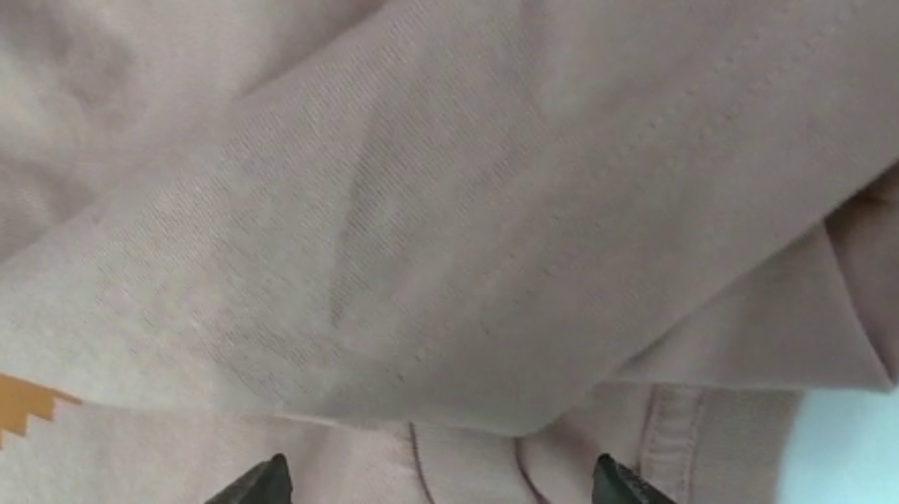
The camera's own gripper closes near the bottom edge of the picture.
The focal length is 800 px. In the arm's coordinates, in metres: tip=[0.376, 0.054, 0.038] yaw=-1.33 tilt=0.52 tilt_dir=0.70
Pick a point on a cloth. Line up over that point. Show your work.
Cloth: pixel (556, 177)
Where the gripper would land: (465, 432)
Error right in the image: about 0.019 m
Error up in the image: about 0.058 m
Image right, in the arm's axes = (cos(yaw), sin(yaw)) = (cos(-1.33), sin(-1.33)) = (0.238, -0.971)
Image up, in the arm's axes = (-sin(yaw), cos(yaw)) = (0.971, 0.238)
Move = error right * image right + error up * image up = 0.019 * (0.238, -0.971) + 0.058 * (0.971, 0.238) = (0.061, -0.005) m
Goal = tip + move = (0.376, 0.054) + (0.061, -0.005) = (0.437, 0.049) m
Distance to move = sqrt(0.061^2 + (-0.005)^2) = 0.061 m
Lined up before moving (within 0.02 m)? 0.061 >= 0.02, so no
